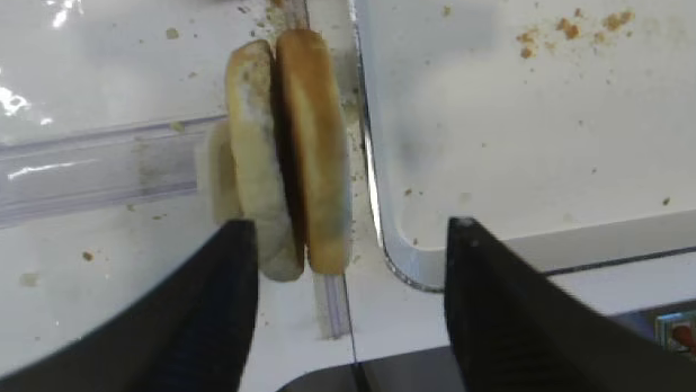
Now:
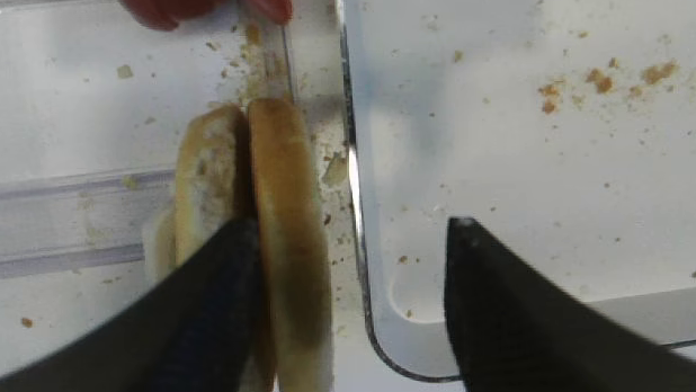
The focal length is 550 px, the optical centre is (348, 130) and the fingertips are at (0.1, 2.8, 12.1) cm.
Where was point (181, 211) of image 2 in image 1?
[232, 105]
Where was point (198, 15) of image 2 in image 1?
out of view
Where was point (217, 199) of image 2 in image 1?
[259, 97]
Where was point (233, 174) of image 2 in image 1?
[269, 82]
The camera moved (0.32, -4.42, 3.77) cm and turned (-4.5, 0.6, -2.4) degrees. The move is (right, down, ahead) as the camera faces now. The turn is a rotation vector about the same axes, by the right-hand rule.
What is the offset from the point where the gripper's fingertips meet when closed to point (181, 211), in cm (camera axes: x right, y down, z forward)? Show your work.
Match in image 1: (232, 105)
Lens distortion: small
Without the rotation = (232, 105) rotated by (4.5, -0.6, 2.4) degrees = (227, 56)
Disparity in y = 56 - 211 = -155 px
Pixels from centre = 56 - 130 = -74 px
Depth = (focal length · move down - pixels from centre · move ahead) / disparity = (550 · (-4.42) - (-74) · 3.77) / (-155) = (-2431 - (-278.98)) / (-155) = -2152.02 / (-155) = 13.9 cm
Right of the camera = (x - centre x) · depth / focal length = (181 - 348) · 13.9 / 550 = -4.2 cm
Down from the camera = (y - centre y) · depth / focal length = (211 - 130) · 13.9 / 550 = 2.0 cm
From the fingertips = (right, down, depth) - fingertips = (-4.2, 2.0, 13.9) - (0.1, 2.8, 12.1) = (-4.3, -0.8, 1.8) cm
Between the fingers? no
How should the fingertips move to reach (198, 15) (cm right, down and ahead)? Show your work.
Match in image 1: out of view, so can't triangulate
Estimated depth ≈ 17.6 cm
Right of the camera = (x - centre x) · depth / focal length = (198 - 348) · 17.6 / 550 = -4.8 cm
Down from the camera = (y - centre y) · depth / focal length = (15 - 130) · 17.6 / 550 = -3.7 cm
From the fingertips = (right, down, depth) - fingertips = (-4.8, -3.7, 17.6) - (0.1, 2.8, 12.1) = (-4.9, -6.5, 5.5) cm
Between the fingers? no
